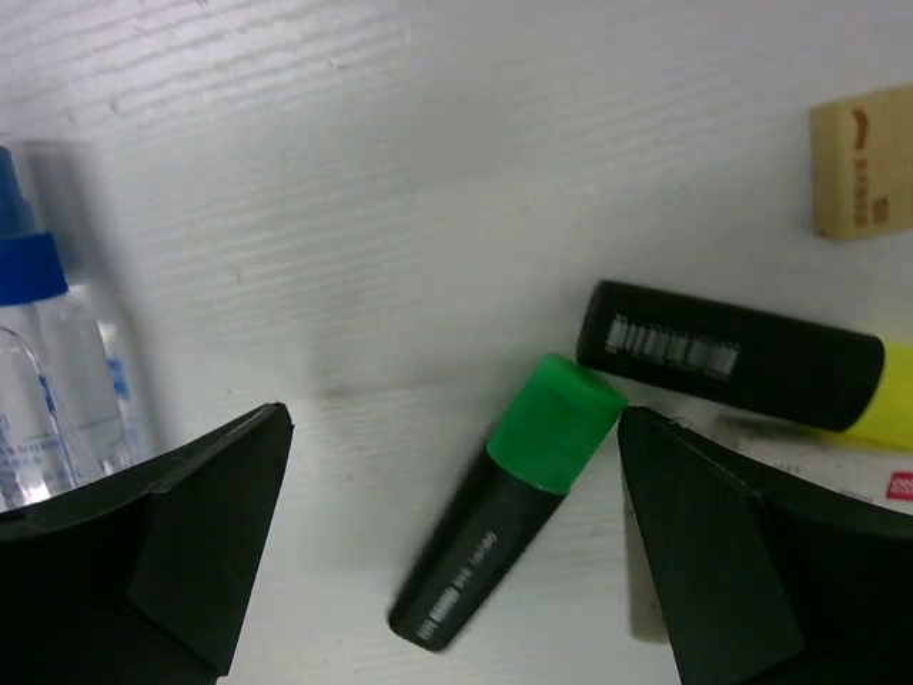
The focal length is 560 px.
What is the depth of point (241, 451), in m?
0.118
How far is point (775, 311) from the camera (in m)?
0.149
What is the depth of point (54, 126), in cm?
14.3
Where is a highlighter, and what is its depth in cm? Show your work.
Position in the image: (803, 371)
Opposite edges: (741, 409), (765, 313)
Span in the image = √((765 − 741)² + (409 − 313)²) = 99 px
Actual span ≈ 2.5 cm
Distance = focal length × actual span ÷ span in the image = 560 × 2.5 ÷ 99 = 14.1 cm
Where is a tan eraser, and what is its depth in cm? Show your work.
Position in the image: (860, 134)
Opposite edges: (861, 96), (866, 236)
Span in the image = √((866 − 861)² + (236 − 96)²) = 140 px
Actual span ≈ 3.1 cm
Distance = focal length × actual span ÷ span in the image = 560 × 3.1 ÷ 140 = 12.4 cm
